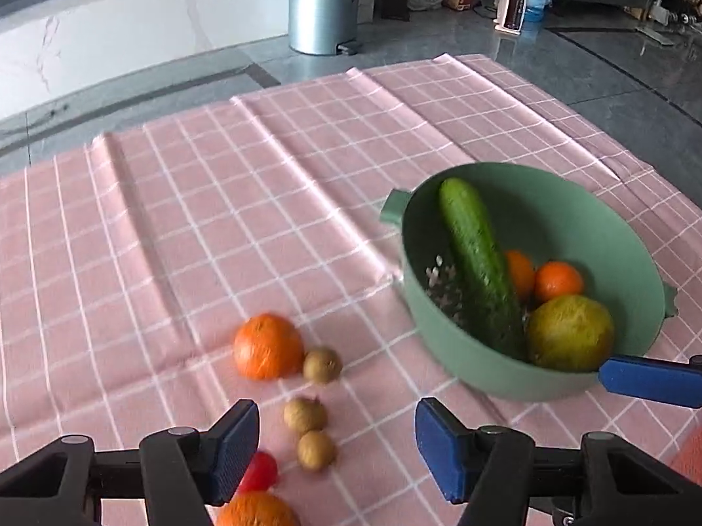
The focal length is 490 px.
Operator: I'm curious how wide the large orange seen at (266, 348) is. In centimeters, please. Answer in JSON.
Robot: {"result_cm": 4.4}
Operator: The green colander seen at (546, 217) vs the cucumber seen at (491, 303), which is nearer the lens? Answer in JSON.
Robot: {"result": "cucumber"}
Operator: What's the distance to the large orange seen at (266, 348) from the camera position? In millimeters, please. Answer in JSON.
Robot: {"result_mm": 300}
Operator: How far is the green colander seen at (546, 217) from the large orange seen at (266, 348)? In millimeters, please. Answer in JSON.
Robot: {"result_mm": 253}
